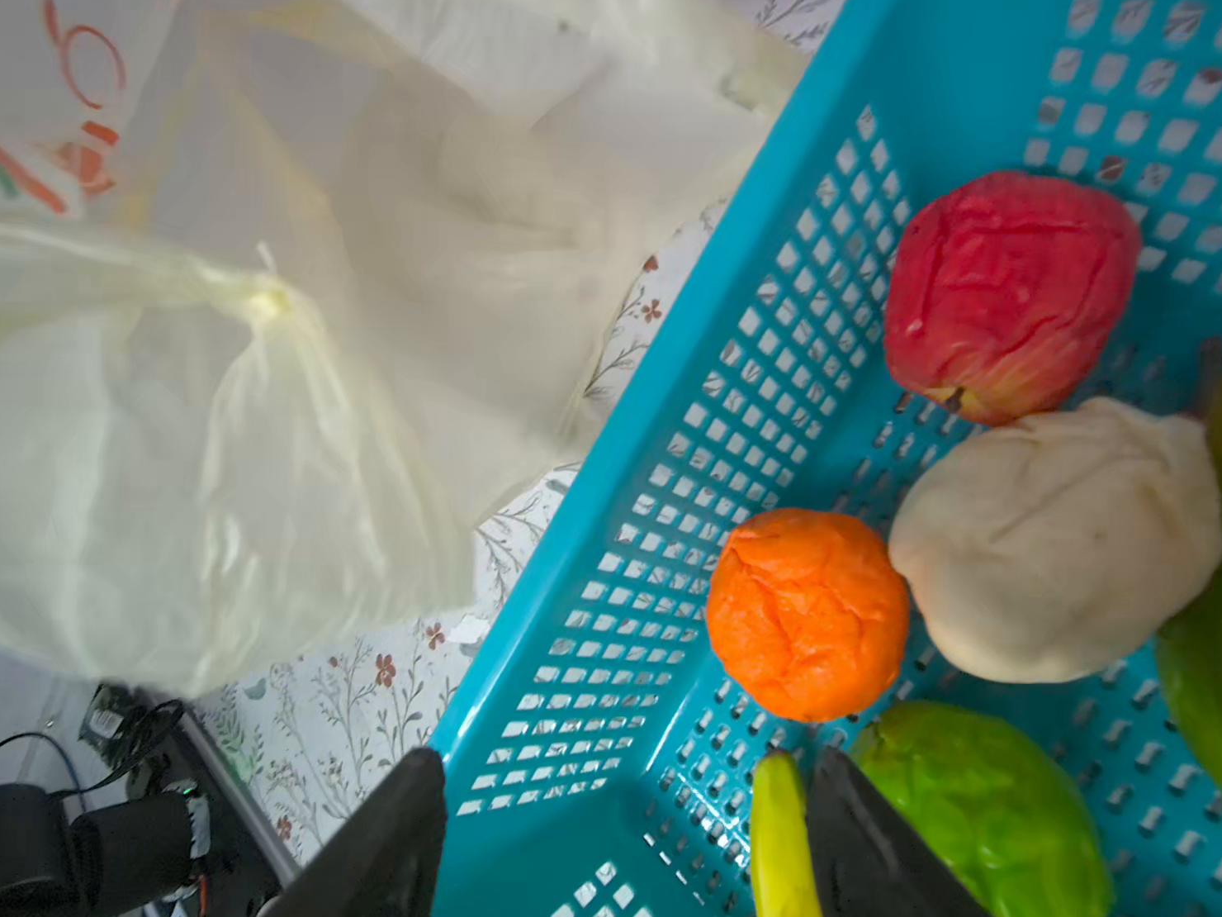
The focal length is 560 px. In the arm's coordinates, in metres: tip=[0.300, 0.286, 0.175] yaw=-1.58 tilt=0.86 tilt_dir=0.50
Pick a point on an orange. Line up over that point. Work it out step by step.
Orange: at (806, 615)
Spot straight below the gripper: (780, 703)
Offset right in the image ≈ 0.012 m
Offset up in the image ≈ 0.026 m
Image right, in the arm's axes = (cos(yaw), sin(yaw)) = (cos(-1.58), sin(-1.58)) = (-0.009, -1.000)
Image up, in the arm's axes = (-sin(yaw), cos(yaw)) = (1.000, -0.009)
Move = offset right * image right + offset up * image up = 0.012 * (-0.009, -1.000) + 0.026 * (1.000, -0.009) = (0.026, -0.012) m
New position = tip + move = (0.300, 0.286) + (0.026, -0.012) = (0.326, 0.274) m
Length of the move = sqrt(0.026^2 + (-0.012)^2) = 0.029 m
Lined up before the move (within 0.02 m)? 0.029 >= 0.02, so no
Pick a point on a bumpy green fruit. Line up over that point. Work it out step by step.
Bumpy green fruit: at (976, 786)
Spot straight below the gripper: (780, 703)
Offset right in the image ≈ 0.053 m
Offset up in the image ≈ -0.017 m
Image right, in the arm's axes = (cos(yaw), sin(yaw)) = (cos(-1.58), sin(-1.58)) = (-0.009, -1.000)
Image up, in the arm's axes = (-sin(yaw), cos(yaw)) = (1.000, -0.009)
Move = offset right * image right + offset up * image up = 0.053 * (-0.009, -1.000) + (-0.017) * (1.000, -0.009) = (-0.017, -0.053) m
New position = tip + move = (0.300, 0.286) + (-0.017, -0.053) = (0.283, 0.233) m
Length of the move = sqrt((-0.017)^2 + (-0.053)^2) = 0.056 m
Lined up before the move (within 0.02 m)? 0.056 >= 0.02, so no
